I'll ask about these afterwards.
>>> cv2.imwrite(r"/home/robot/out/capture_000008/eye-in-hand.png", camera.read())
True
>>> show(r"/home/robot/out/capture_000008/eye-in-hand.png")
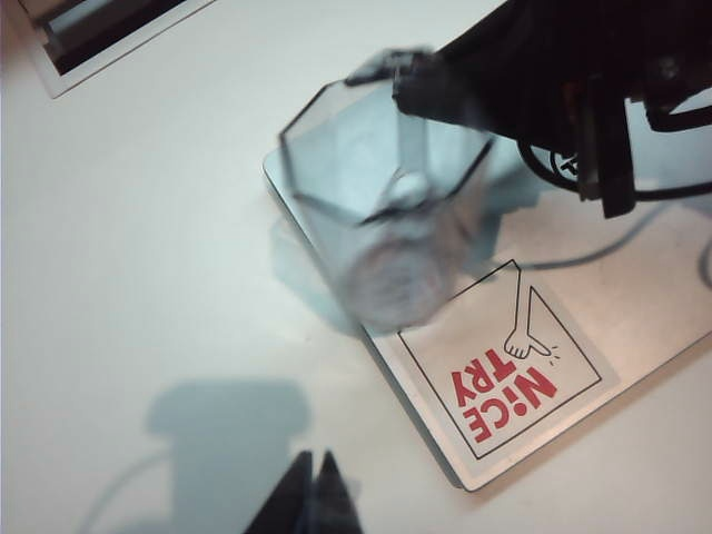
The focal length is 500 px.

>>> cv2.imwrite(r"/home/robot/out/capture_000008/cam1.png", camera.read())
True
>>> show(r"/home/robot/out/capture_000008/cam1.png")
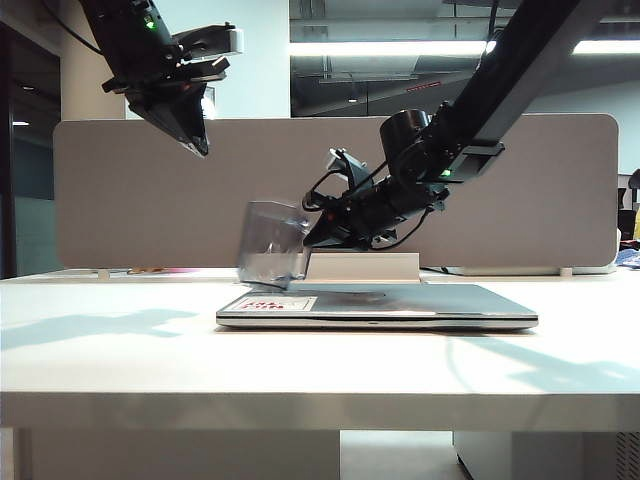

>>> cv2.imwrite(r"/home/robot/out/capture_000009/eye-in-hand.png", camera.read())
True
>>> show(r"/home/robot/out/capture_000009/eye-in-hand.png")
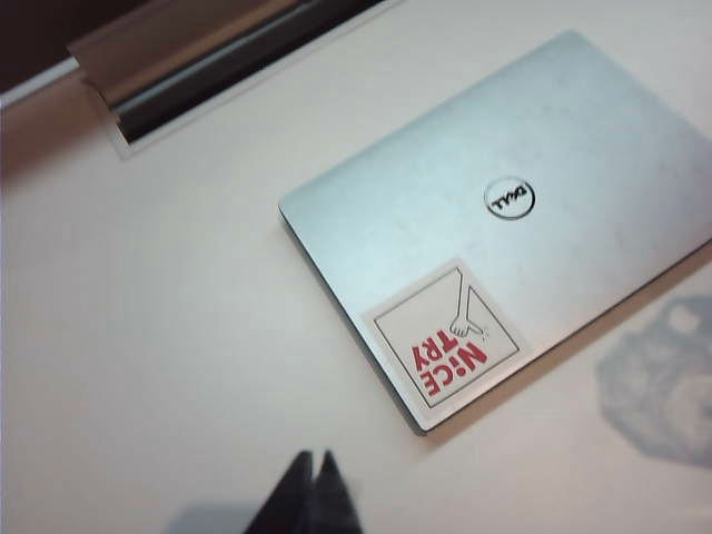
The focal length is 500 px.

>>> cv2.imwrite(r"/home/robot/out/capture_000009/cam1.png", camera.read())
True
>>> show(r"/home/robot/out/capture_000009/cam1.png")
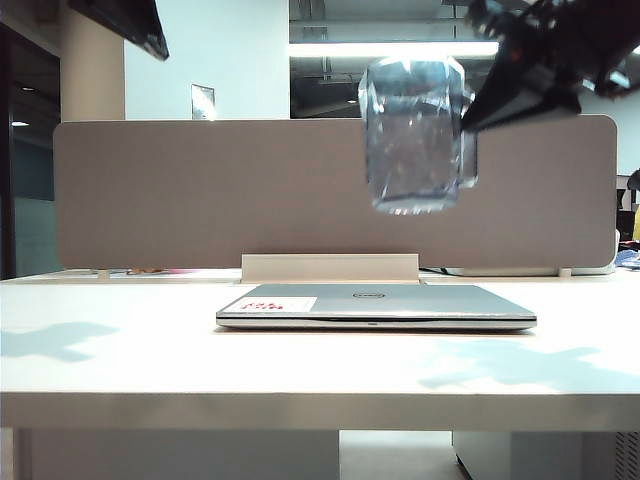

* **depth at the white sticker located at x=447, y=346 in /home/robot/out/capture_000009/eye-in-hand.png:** 36.6 centimeters
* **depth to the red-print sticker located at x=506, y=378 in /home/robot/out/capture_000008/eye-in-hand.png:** 26.6 centimeters
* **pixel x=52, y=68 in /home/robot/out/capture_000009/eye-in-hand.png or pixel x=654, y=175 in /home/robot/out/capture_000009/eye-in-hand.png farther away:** pixel x=52, y=68 in /home/robot/out/capture_000009/eye-in-hand.png
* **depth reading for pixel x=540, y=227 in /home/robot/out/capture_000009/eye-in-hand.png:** 39.7 centimeters
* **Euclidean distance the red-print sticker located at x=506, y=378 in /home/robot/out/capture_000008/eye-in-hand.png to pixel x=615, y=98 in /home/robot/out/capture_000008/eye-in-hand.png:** 14.6 centimeters
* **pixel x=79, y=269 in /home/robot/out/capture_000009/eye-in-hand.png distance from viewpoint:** 45.5 centimeters
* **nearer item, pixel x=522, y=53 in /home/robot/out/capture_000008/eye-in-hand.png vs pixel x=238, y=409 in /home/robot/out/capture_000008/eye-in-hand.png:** pixel x=522, y=53 in /home/robot/out/capture_000008/eye-in-hand.png
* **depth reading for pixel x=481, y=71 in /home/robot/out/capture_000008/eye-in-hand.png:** 20.6 centimeters
